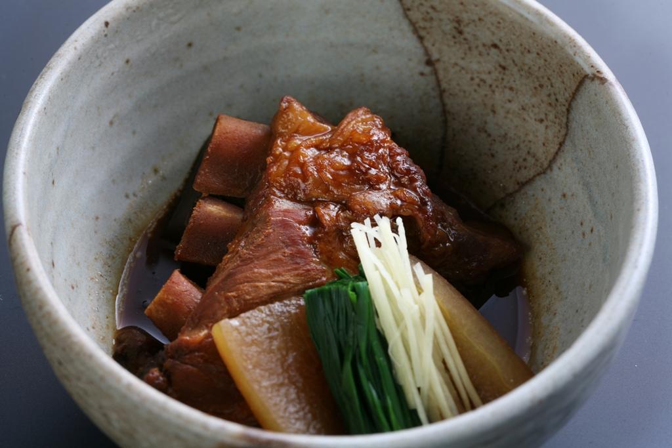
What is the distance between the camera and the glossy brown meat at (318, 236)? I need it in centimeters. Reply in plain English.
The glossy brown meat at (318, 236) appears at a camera distance of 25.6 centimeters.

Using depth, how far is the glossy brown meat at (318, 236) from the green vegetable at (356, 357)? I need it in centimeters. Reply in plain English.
The actual distance between the glossy brown meat at (318, 236) and the green vegetable at (356, 357) is close to 3.3 centimeters.

